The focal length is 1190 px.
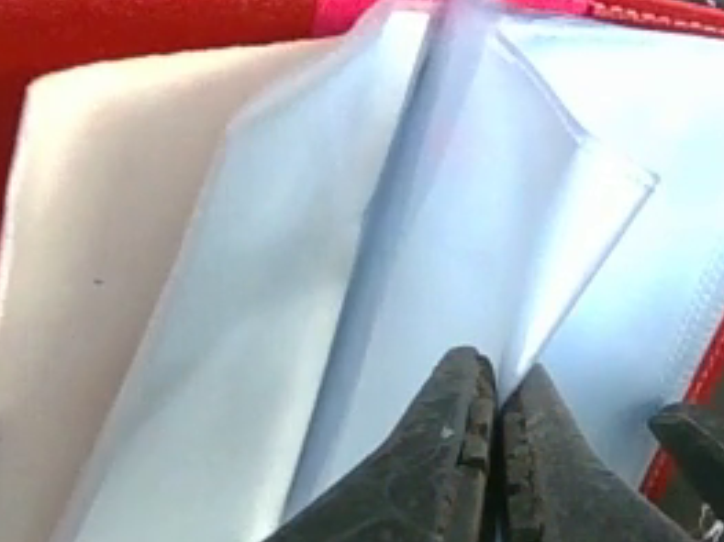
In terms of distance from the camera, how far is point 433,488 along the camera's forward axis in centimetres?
10.1

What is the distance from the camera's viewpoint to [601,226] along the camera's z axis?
0.468 feet

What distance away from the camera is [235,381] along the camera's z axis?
166 millimetres

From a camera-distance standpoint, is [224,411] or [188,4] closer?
[188,4]

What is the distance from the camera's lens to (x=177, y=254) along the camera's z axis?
15.5 centimetres

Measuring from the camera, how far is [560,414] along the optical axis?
0.123 meters

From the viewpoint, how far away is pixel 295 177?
154 mm

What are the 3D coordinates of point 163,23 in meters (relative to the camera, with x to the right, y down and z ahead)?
(-0.023, -0.029, 0.143)

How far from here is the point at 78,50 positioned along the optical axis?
141 millimetres

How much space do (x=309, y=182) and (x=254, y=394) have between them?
32 millimetres

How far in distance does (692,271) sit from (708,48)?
0.038 m

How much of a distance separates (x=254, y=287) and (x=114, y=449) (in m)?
0.029

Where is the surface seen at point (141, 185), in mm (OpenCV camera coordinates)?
(-26, -10, 149)

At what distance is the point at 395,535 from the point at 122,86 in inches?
2.85

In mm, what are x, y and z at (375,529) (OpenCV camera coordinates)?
(1, 20, 92)

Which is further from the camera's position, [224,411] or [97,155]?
[224,411]

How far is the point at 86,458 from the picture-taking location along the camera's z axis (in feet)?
0.540

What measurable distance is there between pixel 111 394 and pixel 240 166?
36mm

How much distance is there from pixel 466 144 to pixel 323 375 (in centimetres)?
4.2

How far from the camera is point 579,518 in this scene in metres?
0.092
